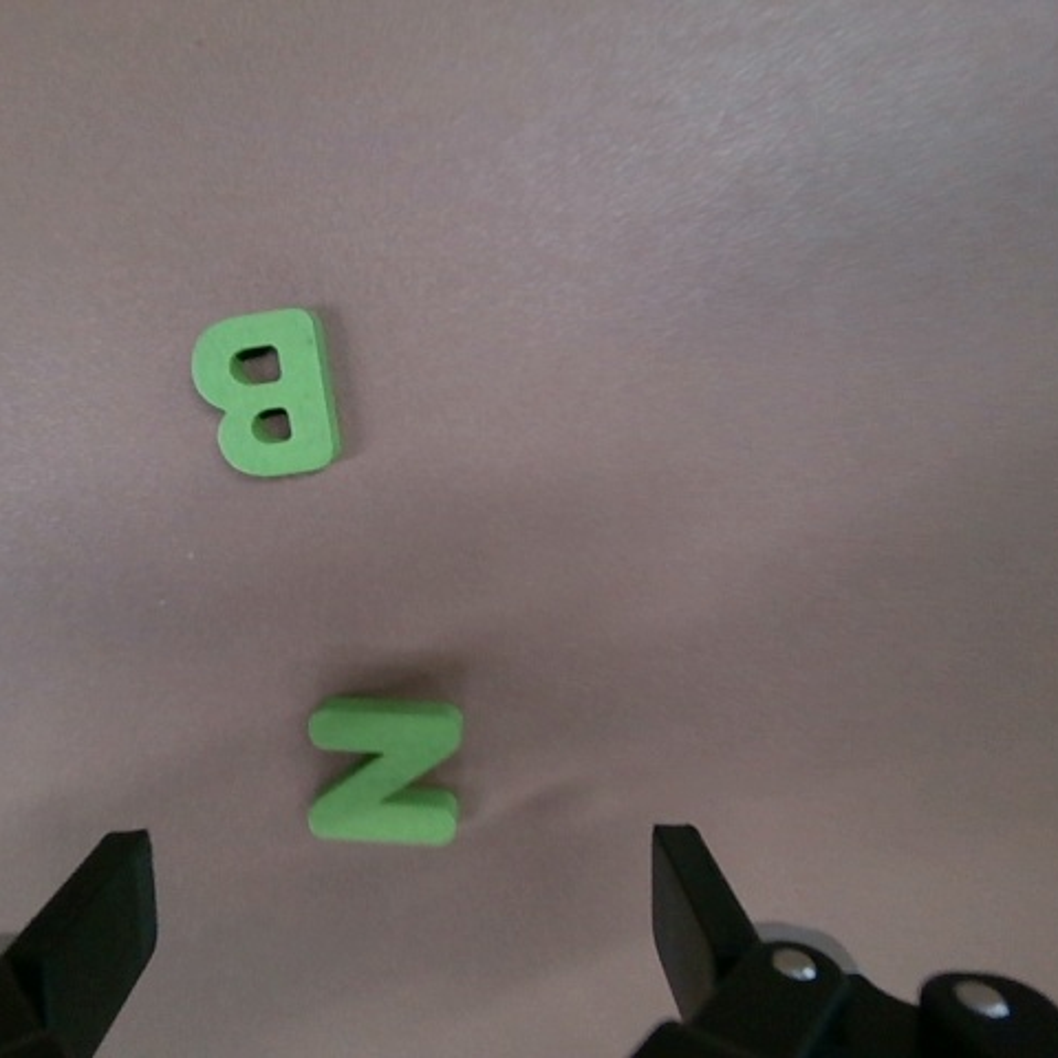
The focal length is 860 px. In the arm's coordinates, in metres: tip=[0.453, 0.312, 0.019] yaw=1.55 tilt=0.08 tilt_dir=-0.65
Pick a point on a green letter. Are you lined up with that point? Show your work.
Green letter: pixel (289, 331)
Going straight down, the gripper lands at: (410, 804)
Gap right in the image ~ -0.020 m
Gap up in the image ~ 0.097 m
Image right, in the arm's axes = (cos(yaw), sin(yaw)) = (cos(1.55), sin(1.55)) = (0.021, 1.000)
Image up, in the arm's axes = (-sin(yaw), cos(yaw)) = (-1.000, 0.021)
Move = gap right * image right + gap up * image up = -0.020 * (0.021, 1.000) + 0.097 * (-1.000, 0.021) = (-0.097, -0.018) m
New position = tip + move = (0.453, 0.312) + (-0.097, -0.018) = (0.356, 0.294) m
Distance to move = sqrt((-0.097)**2 + (-0.018)**2) = 0.099 m
Lined up (within 0.02 m)? 0.099 >= 0.02, so no
